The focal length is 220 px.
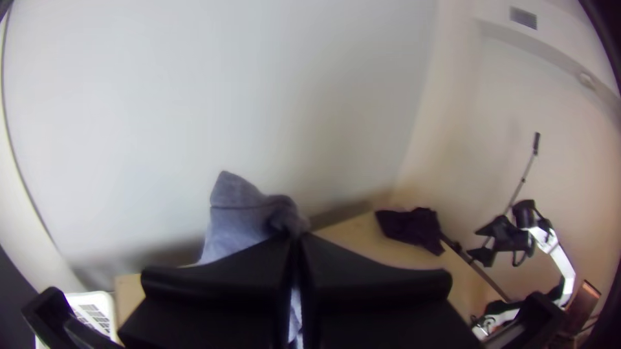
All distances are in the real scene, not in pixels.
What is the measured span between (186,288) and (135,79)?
0.638m

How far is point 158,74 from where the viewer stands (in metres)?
0.467

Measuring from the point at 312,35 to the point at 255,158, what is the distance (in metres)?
0.451

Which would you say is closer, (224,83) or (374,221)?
(224,83)

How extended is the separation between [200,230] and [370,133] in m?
0.836

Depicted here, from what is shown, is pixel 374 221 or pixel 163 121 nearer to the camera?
pixel 163 121

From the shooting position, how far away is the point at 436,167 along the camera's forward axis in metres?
1.144

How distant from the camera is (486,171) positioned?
950 millimetres

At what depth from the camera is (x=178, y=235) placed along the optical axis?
2.474 ft

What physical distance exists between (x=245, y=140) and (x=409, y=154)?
100.4 cm

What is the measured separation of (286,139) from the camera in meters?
0.766

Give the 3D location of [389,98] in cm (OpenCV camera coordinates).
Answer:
(43.0, -36.6, 90.7)

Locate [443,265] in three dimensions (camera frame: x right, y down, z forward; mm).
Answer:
(577, 337, 679)

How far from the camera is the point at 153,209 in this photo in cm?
65.3

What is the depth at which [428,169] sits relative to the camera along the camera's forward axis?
1183 millimetres

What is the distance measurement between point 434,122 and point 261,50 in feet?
3.294

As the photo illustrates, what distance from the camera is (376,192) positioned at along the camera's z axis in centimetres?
123.7

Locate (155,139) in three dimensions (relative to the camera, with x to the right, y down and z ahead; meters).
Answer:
(-0.406, -0.115, 0.553)

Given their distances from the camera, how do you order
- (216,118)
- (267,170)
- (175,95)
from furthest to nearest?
(267,170) > (216,118) > (175,95)

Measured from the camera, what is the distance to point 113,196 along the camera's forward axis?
1.829 ft

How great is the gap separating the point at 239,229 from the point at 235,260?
0.180 feet

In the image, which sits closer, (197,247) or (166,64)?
(166,64)

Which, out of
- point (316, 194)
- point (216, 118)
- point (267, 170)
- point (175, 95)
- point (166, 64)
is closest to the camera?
point (166, 64)
